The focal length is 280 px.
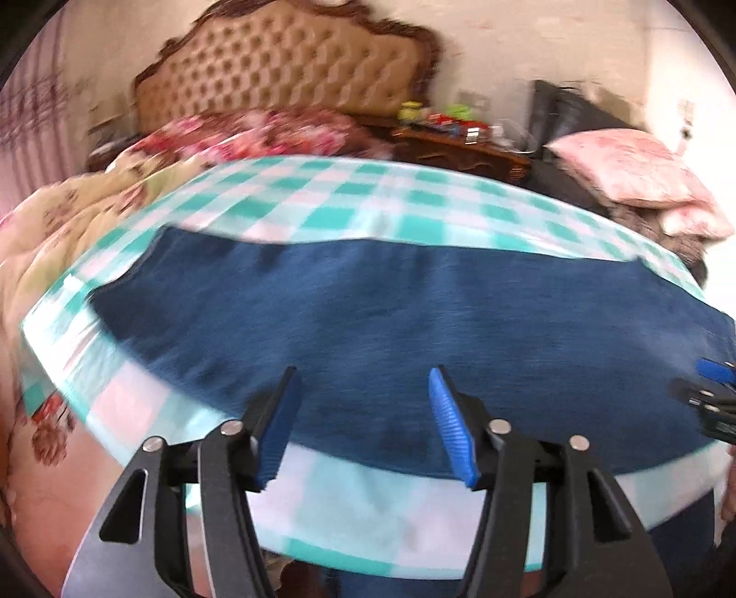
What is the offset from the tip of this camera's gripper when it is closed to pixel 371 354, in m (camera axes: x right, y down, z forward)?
(0.003, -0.002, 0.049)

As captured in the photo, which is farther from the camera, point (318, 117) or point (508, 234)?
point (318, 117)

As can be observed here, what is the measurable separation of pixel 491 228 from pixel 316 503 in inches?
14.01

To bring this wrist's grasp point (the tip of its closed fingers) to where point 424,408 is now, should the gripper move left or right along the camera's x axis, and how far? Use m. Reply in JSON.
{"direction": "right", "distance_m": 0.033}

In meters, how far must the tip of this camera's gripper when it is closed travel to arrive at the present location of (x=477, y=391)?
0.08

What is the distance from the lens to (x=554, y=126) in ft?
2.89

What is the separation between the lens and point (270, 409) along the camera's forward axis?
83 mm

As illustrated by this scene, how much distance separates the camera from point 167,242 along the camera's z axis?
0.24 meters

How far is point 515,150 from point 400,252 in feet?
3.88

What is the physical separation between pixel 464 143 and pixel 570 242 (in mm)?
820

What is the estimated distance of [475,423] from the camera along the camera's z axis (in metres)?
0.08

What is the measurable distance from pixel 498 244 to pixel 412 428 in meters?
0.25

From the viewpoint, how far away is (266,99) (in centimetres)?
120.3

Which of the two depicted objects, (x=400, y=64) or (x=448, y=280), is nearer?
(x=448, y=280)

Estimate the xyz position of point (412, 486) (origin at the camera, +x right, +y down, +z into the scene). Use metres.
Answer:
(0.024, 0.098, 0.126)

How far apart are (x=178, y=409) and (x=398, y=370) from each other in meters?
0.15

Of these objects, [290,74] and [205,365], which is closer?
[205,365]

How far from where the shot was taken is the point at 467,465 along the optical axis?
0.07m

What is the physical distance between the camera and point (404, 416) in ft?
0.49

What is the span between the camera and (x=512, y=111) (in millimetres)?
1094

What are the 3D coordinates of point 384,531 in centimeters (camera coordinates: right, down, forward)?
(0.9, 11.4, 10.8)

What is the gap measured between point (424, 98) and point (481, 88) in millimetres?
324

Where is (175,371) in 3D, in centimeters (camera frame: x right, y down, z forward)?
(-13.2, 4.7, 15.9)

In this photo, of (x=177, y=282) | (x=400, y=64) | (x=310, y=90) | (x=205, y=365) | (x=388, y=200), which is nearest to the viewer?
(x=205, y=365)

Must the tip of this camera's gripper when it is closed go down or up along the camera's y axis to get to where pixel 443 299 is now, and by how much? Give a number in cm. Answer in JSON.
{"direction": "up", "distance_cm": 3.7}

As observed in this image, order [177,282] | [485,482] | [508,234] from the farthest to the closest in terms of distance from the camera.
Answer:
[508,234] → [177,282] → [485,482]

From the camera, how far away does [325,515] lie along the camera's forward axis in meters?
0.11
